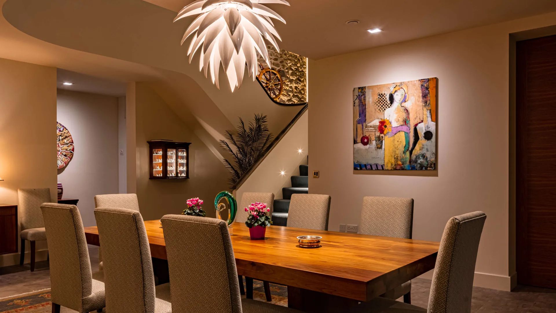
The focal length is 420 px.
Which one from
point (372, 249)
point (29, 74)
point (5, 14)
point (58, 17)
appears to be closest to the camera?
point (372, 249)

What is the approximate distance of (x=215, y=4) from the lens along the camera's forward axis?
2484mm

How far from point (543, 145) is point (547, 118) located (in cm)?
25

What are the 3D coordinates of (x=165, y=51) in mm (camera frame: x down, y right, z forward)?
(-1459, -1560, 5820)

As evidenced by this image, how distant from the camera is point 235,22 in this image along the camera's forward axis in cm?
242

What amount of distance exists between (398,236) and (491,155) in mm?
1644

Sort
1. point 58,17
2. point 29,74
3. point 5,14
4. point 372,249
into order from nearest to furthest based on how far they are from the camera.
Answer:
point 372,249
point 5,14
point 58,17
point 29,74

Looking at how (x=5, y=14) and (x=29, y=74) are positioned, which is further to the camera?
(x=29, y=74)

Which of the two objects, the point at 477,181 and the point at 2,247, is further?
the point at 2,247

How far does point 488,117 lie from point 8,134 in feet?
18.1

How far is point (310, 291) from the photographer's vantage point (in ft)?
7.96

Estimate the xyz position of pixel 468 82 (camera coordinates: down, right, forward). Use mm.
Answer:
(-720, 1860, 4102)

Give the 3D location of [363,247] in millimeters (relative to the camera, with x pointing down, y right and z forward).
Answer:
(514, 481, 2361)

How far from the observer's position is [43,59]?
524 centimetres

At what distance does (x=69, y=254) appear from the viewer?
239 centimetres

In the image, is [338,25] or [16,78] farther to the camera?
[16,78]

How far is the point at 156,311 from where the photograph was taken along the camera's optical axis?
2.15 m

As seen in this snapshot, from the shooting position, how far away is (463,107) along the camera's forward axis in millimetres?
4125

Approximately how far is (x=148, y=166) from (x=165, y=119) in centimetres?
90

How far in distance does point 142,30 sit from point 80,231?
150 inches

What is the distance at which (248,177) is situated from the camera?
6234mm

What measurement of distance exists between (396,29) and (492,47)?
910 millimetres

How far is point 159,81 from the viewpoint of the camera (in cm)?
657
